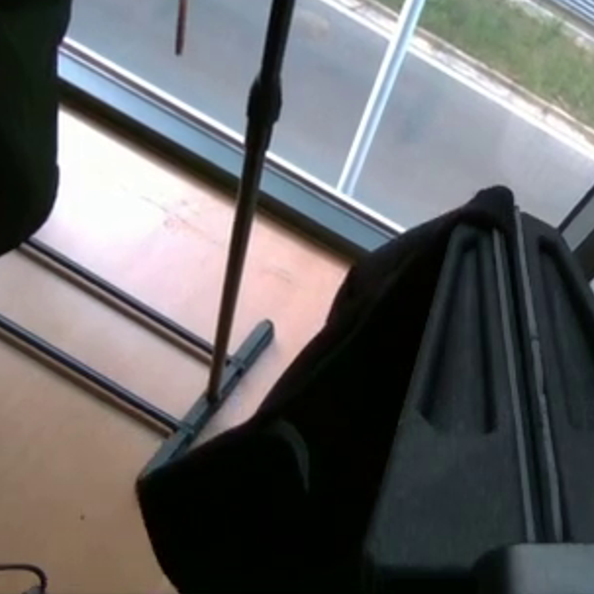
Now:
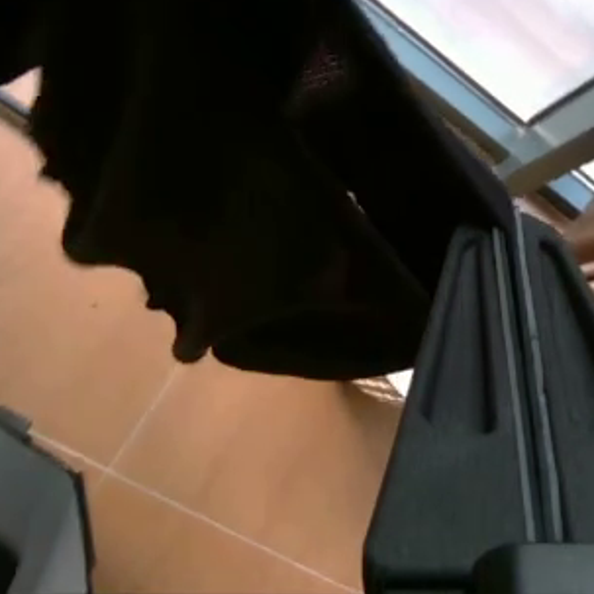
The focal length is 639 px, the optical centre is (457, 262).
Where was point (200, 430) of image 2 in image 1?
out of view
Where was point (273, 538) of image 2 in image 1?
out of view
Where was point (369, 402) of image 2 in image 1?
out of view
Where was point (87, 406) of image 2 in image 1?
out of view
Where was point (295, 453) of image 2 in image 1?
out of view
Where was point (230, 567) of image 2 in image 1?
out of view
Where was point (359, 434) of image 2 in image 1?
out of view
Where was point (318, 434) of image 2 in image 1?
out of view
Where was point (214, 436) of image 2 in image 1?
out of view
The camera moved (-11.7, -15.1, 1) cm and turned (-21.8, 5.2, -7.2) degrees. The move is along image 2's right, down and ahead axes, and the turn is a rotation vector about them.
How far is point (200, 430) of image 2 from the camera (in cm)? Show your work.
Same point in image 1: out of view, so can't triangulate
Depth by eye ~ 111.3 cm
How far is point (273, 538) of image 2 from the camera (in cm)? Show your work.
Same point in image 1: out of view, so can't triangulate
Depth by eye ~ 113.1 cm
